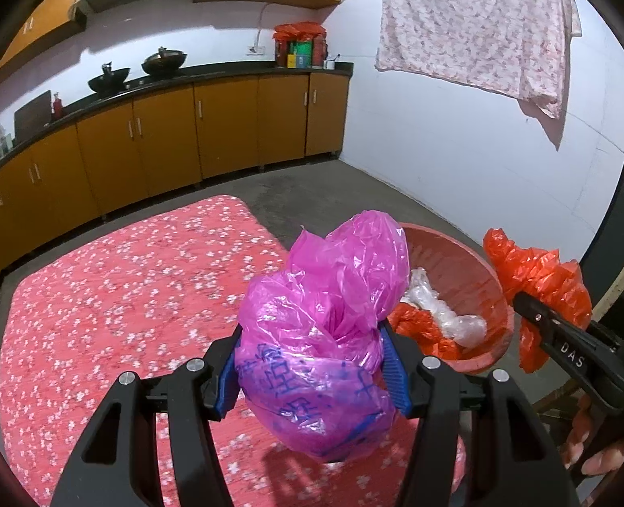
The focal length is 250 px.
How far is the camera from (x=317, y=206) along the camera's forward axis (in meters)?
1.408

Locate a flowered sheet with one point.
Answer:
[476,44]

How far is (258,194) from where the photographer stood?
1.482 meters

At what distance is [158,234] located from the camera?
1.129 feet

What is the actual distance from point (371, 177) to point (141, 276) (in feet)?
5.831

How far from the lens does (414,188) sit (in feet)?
4.945

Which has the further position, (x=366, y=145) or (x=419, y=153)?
(x=366, y=145)

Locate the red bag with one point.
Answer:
(536, 281)

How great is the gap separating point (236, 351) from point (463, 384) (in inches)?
3.18

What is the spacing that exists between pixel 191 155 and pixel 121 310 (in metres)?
1.403

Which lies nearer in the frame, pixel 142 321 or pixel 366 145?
pixel 142 321

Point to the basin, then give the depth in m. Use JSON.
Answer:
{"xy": [492, 313], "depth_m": 0.301}

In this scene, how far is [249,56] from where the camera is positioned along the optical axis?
4.958 ft

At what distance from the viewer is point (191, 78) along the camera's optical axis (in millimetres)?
1031

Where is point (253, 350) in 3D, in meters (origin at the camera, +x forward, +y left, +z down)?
(0.078, 0.020, 0.033)

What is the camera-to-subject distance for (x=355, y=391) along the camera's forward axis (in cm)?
6.6

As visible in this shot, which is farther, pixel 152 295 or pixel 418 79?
pixel 418 79

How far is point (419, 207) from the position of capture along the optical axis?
149.6 centimetres

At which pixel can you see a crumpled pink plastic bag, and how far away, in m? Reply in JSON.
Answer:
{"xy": [327, 313], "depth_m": 0.086}

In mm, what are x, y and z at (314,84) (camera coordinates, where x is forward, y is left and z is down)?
(1456, -12, -1193)

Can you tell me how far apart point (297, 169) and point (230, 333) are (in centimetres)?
173.4

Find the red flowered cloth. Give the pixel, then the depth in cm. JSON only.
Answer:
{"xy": [114, 293], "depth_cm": 24.7}
